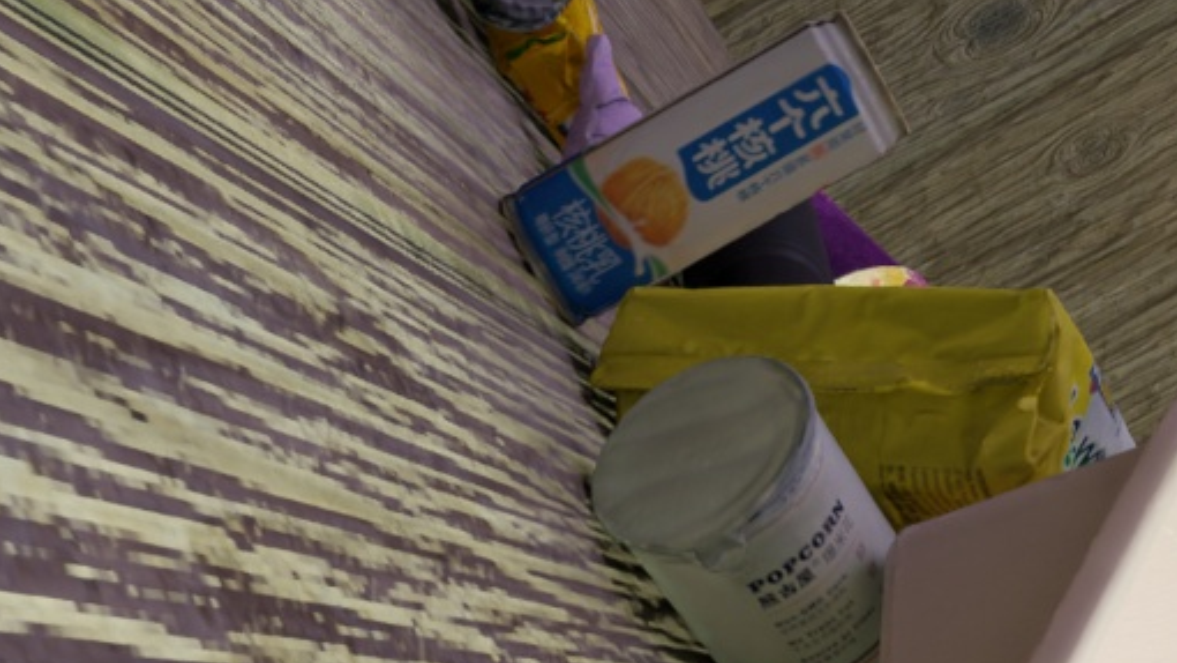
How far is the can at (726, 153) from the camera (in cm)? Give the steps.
Opposite edges: (515, 243), (860, 45)
Actual span ≈ 13.6 cm
Apparent span = sqrt((860 - 515)^2 + (243 - 45)^2) = 398 px
Focal length ≈ 2120 px
Distance = focal length * actual span / apparent span = 2120 * 13.6 / 398 = 72.4 cm
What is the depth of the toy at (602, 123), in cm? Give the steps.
Opposite edges: (596, 34), (631, 243)
Actual span ≈ 8.9 cm
Apparent span = sqrt((631 - 596)^2 + (243 - 34)^2) = 212 px
Distance = focal length * actual span / apparent span = 2120 * 8.9 / 212 = 89.0 cm
